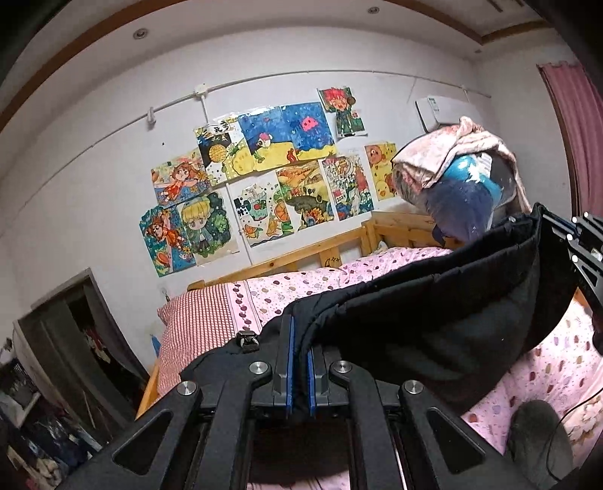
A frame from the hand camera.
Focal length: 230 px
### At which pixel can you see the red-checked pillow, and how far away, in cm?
(196, 324), 55.8 centimeters

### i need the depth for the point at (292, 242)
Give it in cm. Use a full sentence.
From the lens, the point at (292, 242) is about 129.3 centimeters away.

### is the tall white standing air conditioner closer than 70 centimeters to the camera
This photo doesn't show any tall white standing air conditioner.

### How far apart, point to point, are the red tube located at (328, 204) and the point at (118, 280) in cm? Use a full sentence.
I can't answer that: there isn't a red tube in the photo.

